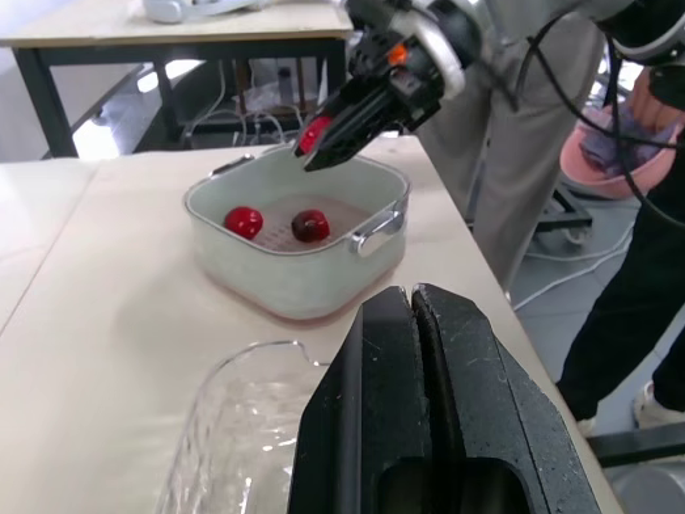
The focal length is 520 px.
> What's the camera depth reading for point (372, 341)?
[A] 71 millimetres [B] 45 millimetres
[A] 71 millimetres
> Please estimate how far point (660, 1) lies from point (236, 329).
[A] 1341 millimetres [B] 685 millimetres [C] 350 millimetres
[C] 350 millimetres
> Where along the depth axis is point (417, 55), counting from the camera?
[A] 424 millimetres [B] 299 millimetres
[B] 299 millimetres
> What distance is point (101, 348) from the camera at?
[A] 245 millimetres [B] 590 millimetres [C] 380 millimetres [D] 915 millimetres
[C] 380 millimetres
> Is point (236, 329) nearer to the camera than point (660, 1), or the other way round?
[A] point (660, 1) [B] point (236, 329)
[A] point (660, 1)
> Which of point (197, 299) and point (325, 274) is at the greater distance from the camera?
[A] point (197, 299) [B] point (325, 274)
[A] point (197, 299)
